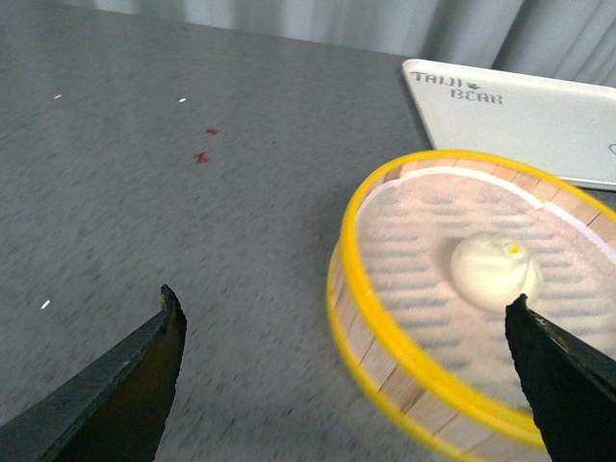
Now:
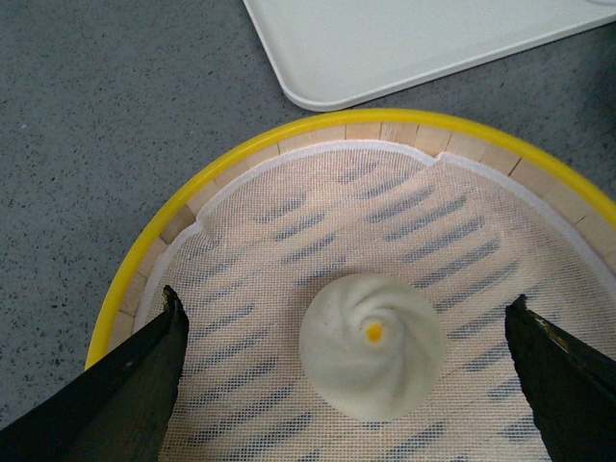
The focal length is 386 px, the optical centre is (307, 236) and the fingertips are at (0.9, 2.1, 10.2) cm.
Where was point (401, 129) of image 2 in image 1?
[528, 179]
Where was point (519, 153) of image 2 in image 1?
[598, 210]
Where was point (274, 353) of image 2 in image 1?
[428, 264]
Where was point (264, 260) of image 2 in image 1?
[426, 220]
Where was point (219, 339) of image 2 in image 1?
[394, 246]
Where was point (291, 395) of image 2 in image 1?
[436, 287]
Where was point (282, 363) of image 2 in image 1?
[432, 270]
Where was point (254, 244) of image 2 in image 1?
[420, 211]
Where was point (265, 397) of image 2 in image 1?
[420, 283]
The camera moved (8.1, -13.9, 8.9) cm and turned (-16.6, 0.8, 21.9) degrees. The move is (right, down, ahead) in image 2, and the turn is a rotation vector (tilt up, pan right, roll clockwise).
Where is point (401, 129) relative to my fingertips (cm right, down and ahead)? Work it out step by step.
Same point in image 1: (528, 179)
Lens distortion: small
With the camera's turn undone = (528, 179) rotated by (16.6, -0.8, -21.9) degrees = (484, -31)
Shift in y = -31 - 129 = -160 px
Pixels from centre = -31 - 236 = -267 px
Depth = (focal length · move down - pixels from centre · move ahead) / shift = (386 · (-13.9) - (-267) · 8.9) / (-160) = (-5365.4 - (-2376.3)) / (-160) = -2989.1 / (-160) = 18.7 cm
Right of the camera = (x - centre x) · depth / focal length = (401 - 307) · 18.7 / 386 = 4.6 cm
Down from the camera = (y - centre y) · depth / focal length = (129 - 236) · 18.7 / 386 = -5.2 cm
From the fingertips = (right, down, depth) - fingertips = (4.6, -5.2, 18.7) - (0.9, 2.1, 10.2) = (3.7, -7.3, 8.5) cm
Is that point where the fingertips would close? no
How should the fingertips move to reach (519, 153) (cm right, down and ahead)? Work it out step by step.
Same point in image 1: (598, 210)
Lens distortion: small
With the camera's turn undone = (598, 210) rotated by (16.6, -0.8, -21.9) degrees = (565, -25)
Shift in y = -25 - 153 = -178 px
Pixels from centre = -25 - 236 = -261 px
Depth = (focal length · move down - pixels from centre · move ahead) / shift = (386 · (-13.9) - (-261) · 8.9) / (-178) = (-5365.4 - (-2322.9)) / (-178) = -3042.5 / (-178) = 17.1 cm
Right of the camera = (x - centre x) · depth / focal length = (519 - 307) · 17.1 / 386 = 9.4 cm
Down from the camera = (y - centre y) · depth / focal length = (153 - 236) · 17.1 / 386 = -3.7 cm
From the fingertips = (right, down, depth) - fingertips = (9.4, -3.7, 17.1) - (0.9, 2.1, 10.2) = (8.5, -5.8, 6.9) cm
Is that point where the fingertips would close? no
